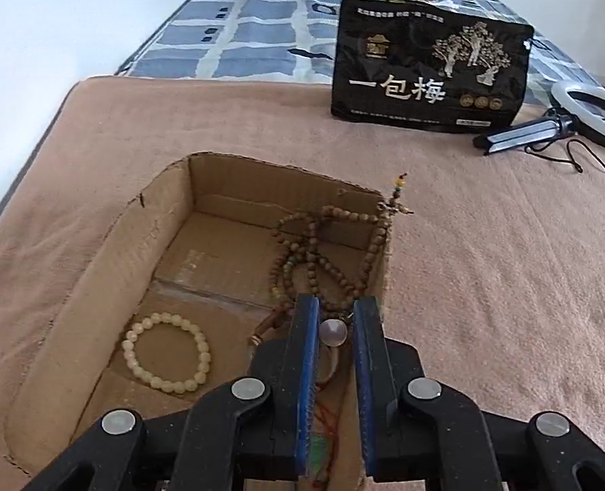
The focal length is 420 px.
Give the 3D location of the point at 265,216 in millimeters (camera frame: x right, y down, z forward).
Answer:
(-31, -24, 346)

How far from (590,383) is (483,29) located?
38.3cm

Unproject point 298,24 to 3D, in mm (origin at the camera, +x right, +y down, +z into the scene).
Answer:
(-14, -446, 765)

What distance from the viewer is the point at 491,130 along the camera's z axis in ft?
1.587

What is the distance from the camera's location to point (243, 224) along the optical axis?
1.158 feet

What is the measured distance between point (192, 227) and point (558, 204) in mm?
387

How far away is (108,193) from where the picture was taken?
37.4 centimetres

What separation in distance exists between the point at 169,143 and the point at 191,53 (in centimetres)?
31.3

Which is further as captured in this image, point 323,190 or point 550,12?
point 550,12

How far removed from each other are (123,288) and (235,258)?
92 millimetres

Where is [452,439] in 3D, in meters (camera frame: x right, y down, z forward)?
(0.027, 0.036, 0.067)

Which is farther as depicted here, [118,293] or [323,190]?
[323,190]

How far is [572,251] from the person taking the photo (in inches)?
14.06

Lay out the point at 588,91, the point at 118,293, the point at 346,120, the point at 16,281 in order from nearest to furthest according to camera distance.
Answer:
1. the point at 118,293
2. the point at 16,281
3. the point at 346,120
4. the point at 588,91

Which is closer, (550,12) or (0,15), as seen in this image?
(0,15)

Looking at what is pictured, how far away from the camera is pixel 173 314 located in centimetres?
28.7

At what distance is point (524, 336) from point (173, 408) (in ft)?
0.857

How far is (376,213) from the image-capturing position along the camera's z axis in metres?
0.310

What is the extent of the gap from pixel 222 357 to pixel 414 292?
15.5cm

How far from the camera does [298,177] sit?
12.39 inches

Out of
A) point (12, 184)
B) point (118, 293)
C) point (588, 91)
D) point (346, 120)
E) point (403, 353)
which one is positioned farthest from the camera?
point (588, 91)

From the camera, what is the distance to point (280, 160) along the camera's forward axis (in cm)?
42.7

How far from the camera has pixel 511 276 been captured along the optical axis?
33.4 centimetres
